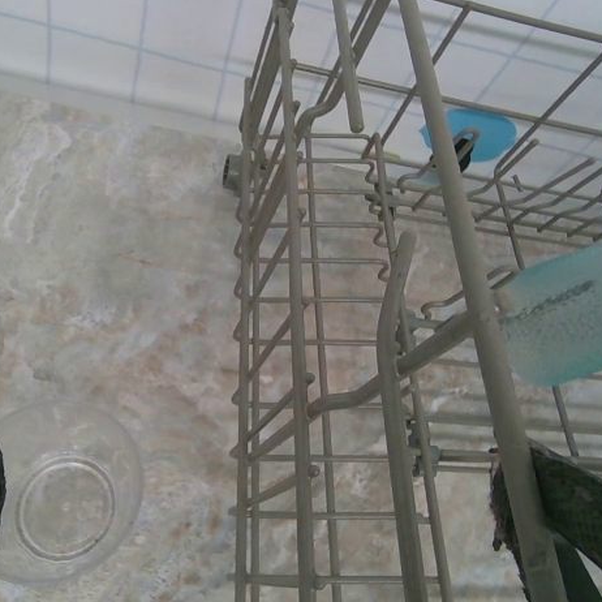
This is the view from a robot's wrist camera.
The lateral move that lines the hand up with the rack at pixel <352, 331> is 7.7 centimetres right.
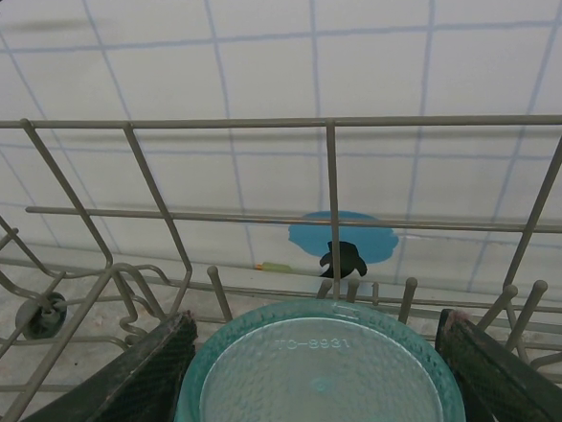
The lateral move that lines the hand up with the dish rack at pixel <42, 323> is 19.5 centimetres left.
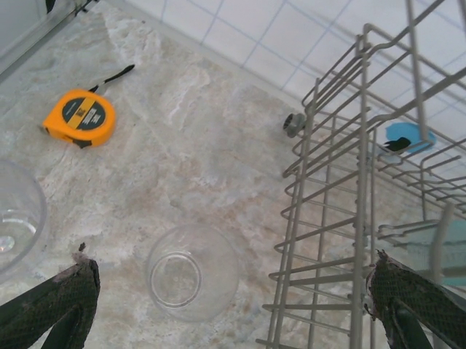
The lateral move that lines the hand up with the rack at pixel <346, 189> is 15.9 centimetres right.
